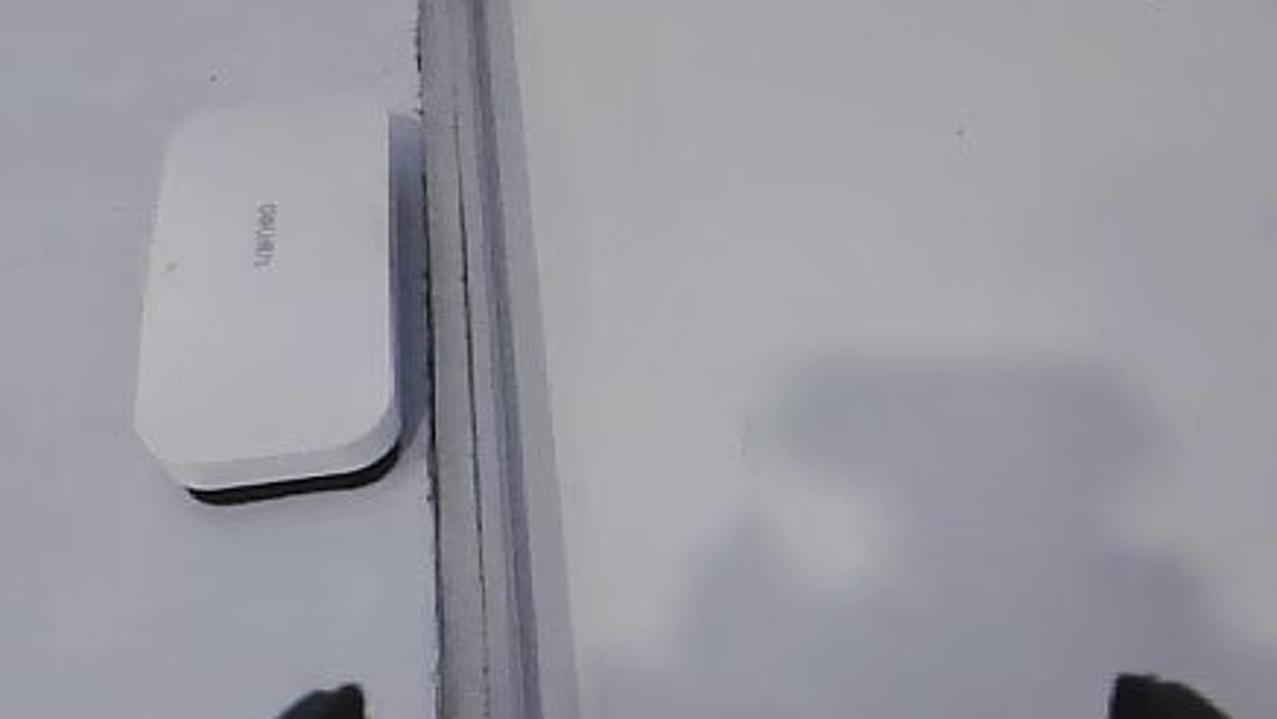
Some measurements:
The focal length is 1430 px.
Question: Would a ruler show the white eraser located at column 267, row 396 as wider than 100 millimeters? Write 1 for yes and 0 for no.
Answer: 0

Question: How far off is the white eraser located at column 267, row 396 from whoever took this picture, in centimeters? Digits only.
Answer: 35.6

